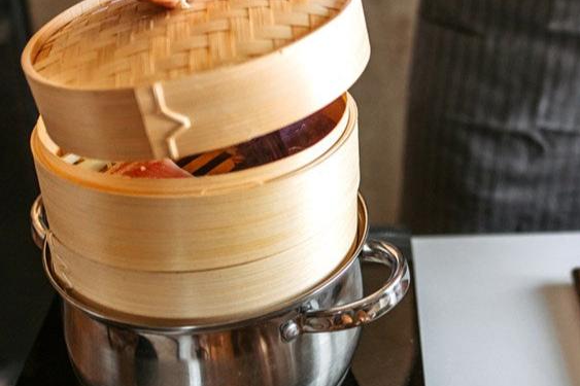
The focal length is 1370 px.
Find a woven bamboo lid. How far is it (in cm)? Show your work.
Position in the image: (201, 62)
Opposite edges: (37, 102), (362, 19)
Size in pixels = √((362 − 37)² + (102 − 19)²) = 335 px
Physical size ≈ 19.6 cm
Distance from the camera = focal length × physical size / size in pixels = 1370 × 19.6 / 335 = 80.2 cm
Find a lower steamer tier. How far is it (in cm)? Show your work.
Position in the image: (204, 227)
Opposite edges: (46, 246), (362, 212)
Size in pixels = √((362 − 46)² + (246 − 212)²) = 318 px
Physical size ≈ 19.3 cm
Distance from the camera = focal length × physical size / size in pixels = 1370 × 19.3 / 318 = 83.1 cm
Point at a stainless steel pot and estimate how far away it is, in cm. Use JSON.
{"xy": [226, 361], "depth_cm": 85.8}
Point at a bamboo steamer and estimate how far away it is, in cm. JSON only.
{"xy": [198, 111], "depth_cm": 77.4}
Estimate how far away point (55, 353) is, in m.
1.041
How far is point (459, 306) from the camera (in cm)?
111.5
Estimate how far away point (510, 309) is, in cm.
111.3
